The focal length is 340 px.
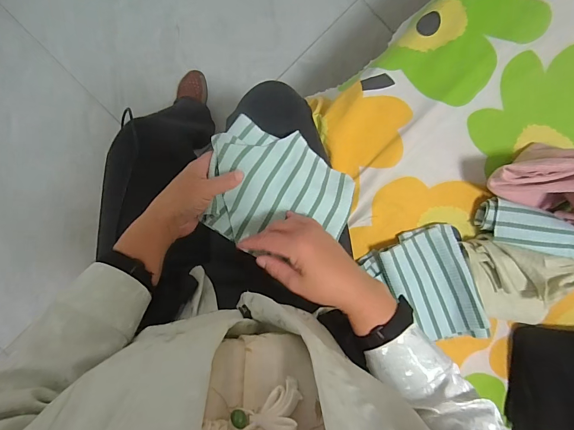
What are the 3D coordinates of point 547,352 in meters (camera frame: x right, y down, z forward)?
(0.439, 0.230, 0.611)

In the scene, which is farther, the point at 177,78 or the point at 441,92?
the point at 177,78

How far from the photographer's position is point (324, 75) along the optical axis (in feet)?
3.446

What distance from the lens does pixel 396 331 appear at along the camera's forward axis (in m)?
0.343

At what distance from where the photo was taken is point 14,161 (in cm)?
98.1

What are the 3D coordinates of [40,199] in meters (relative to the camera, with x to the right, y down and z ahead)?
(-0.770, -0.050, 1.022)

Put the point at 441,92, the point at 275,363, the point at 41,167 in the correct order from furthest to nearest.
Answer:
the point at 41,167 > the point at 441,92 > the point at 275,363

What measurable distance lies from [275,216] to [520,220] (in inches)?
15.22

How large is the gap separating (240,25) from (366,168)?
70.3 centimetres

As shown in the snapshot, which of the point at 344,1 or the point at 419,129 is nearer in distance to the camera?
the point at 419,129

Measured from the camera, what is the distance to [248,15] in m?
0.985

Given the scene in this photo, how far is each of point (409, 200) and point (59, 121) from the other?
0.998 m

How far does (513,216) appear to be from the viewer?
54.7 cm

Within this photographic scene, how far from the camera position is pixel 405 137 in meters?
0.561

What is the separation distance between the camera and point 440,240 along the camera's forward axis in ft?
1.865

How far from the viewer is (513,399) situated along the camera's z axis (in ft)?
2.086

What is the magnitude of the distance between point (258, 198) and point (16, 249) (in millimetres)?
1062

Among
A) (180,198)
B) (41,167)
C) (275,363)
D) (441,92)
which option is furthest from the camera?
(41,167)

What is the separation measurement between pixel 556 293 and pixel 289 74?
840 mm

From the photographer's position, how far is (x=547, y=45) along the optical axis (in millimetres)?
571

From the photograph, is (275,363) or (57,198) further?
(57,198)

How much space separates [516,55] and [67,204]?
1.183m

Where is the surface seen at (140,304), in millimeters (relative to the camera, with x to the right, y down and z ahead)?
(-148, 90, 340)
